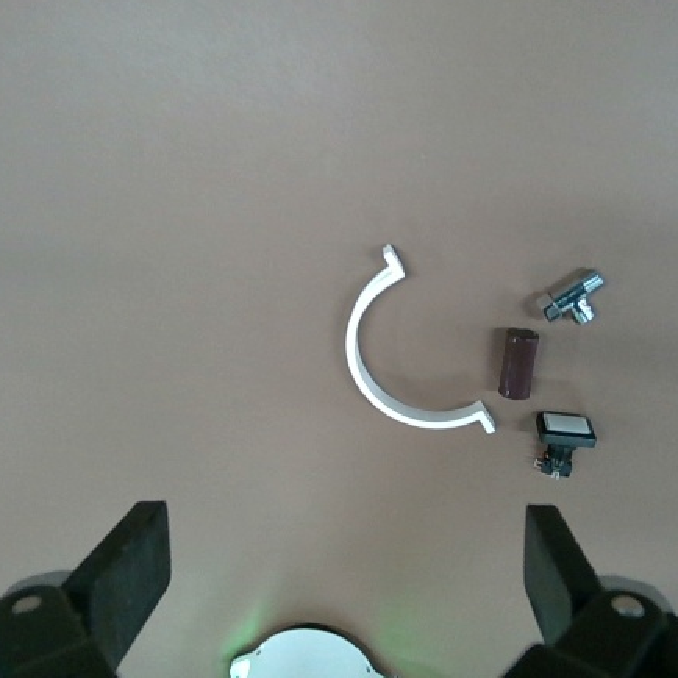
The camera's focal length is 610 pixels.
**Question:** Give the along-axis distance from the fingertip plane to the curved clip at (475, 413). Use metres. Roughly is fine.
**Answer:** 0.40 metres.

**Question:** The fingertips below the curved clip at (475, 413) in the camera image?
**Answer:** Yes.

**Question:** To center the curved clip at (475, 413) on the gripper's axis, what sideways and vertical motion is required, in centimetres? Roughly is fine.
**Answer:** 10 centimetres right, then 7 centimetres down.

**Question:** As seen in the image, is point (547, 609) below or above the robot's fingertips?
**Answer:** Below.

